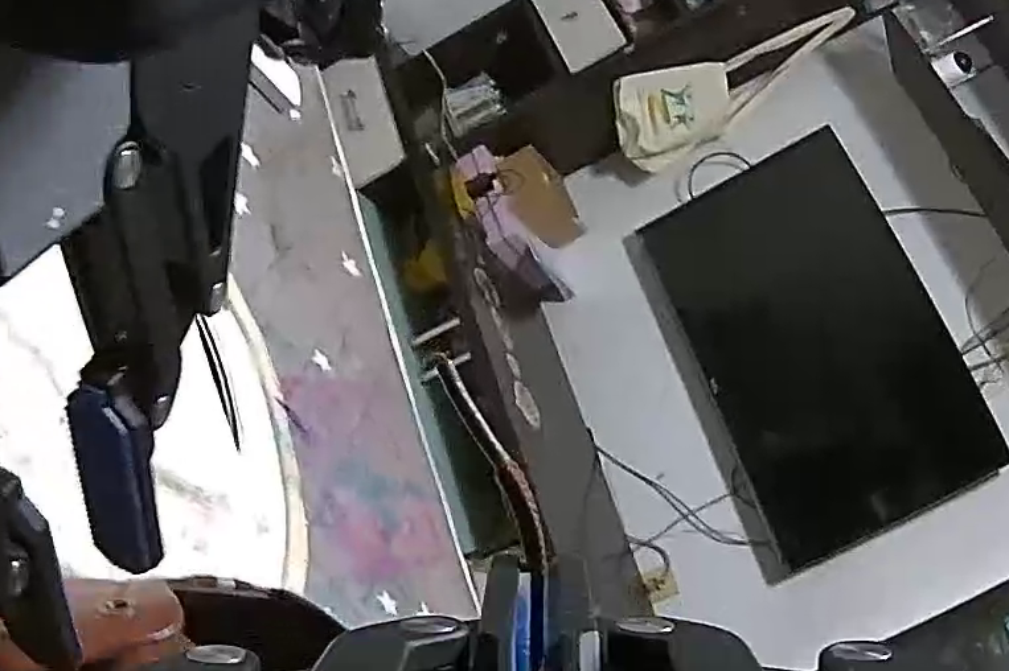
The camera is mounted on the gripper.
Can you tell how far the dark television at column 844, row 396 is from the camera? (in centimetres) 237.2 cm.
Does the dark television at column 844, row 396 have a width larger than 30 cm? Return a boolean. True
